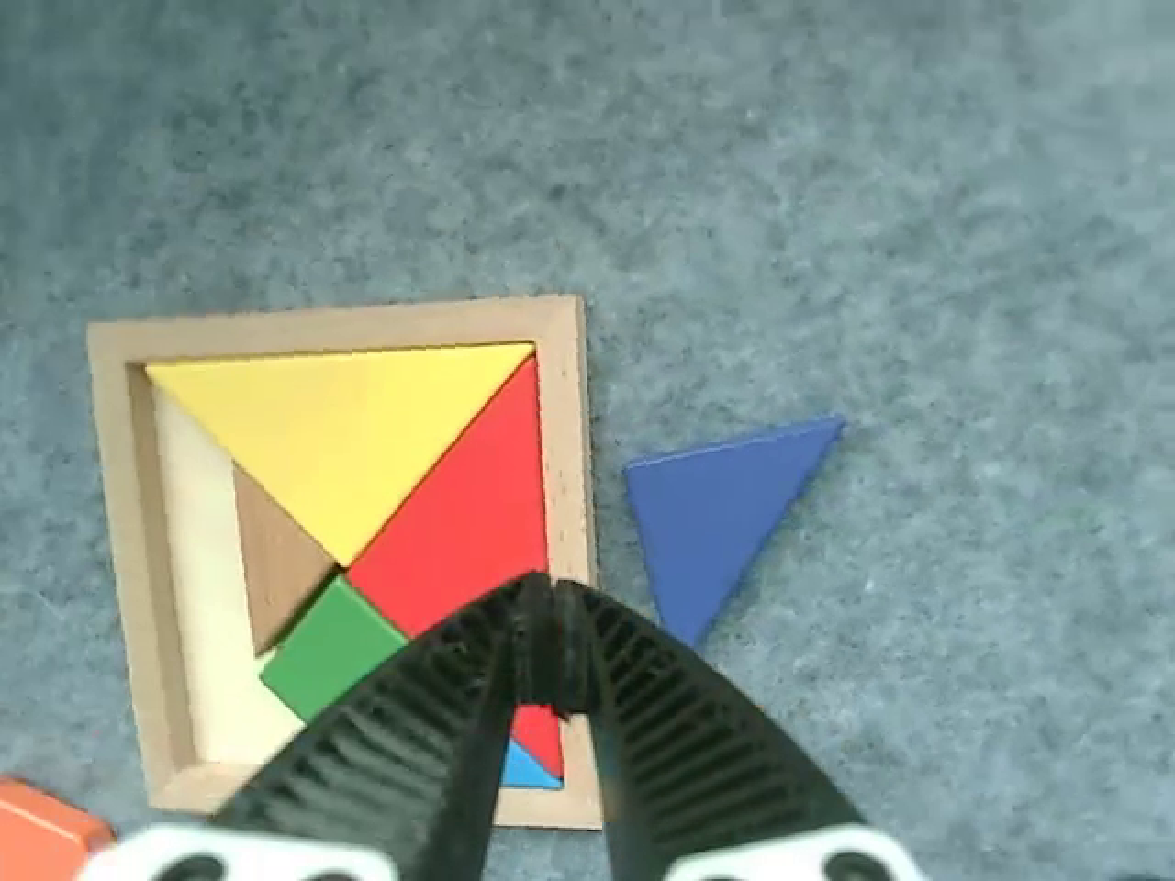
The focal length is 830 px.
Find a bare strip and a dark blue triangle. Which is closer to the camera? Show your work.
Bare strip: at (193, 608), depth ≈ 21.0 cm
Dark blue triangle: at (716, 505), depth ≈ 17.4 cm
Compare the depths: 17.4 < 21.0
Answer: dark blue triangle
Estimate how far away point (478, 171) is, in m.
0.187
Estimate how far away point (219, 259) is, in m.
0.201
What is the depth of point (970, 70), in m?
0.166
